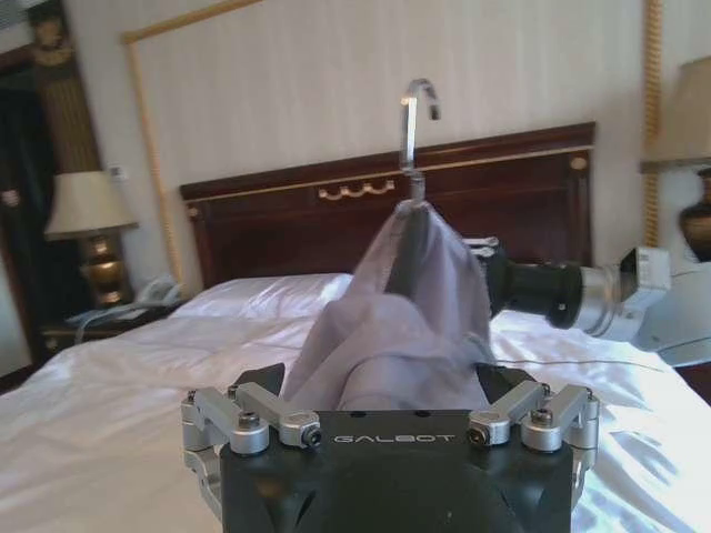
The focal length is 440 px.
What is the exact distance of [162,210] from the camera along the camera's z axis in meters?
2.46

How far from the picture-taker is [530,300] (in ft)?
1.41

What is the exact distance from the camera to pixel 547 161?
1.69m

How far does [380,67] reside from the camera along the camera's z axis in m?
1.89

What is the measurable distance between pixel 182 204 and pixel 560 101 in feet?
6.28

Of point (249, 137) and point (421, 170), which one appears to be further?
point (249, 137)

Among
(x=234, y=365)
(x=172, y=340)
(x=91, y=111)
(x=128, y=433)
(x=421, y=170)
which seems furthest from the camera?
(x=91, y=111)

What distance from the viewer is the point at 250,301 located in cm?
189.2

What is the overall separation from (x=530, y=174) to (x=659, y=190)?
1.517 feet

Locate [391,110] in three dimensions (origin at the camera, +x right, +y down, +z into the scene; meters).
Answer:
(0.151, -0.706, 1.911)

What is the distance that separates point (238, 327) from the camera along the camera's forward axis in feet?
5.12

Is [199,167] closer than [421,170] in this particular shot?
No

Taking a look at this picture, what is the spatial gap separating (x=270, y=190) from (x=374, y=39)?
0.83 metres

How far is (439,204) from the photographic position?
1.88 m

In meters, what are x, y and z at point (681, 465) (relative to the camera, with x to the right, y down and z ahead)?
(0.505, 0.302, 0.675)

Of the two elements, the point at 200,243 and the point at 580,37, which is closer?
the point at 580,37

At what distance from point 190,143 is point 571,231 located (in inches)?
74.55

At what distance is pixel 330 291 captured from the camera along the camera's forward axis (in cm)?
185.3

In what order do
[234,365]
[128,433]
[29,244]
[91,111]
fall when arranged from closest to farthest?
[128,433] → [234,365] → [91,111] → [29,244]

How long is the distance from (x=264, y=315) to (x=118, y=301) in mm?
1112

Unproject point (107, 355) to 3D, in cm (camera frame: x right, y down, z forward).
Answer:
(-81.8, 27.6, 142.5)

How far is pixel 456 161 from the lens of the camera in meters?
1.81

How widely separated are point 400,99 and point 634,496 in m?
1.67
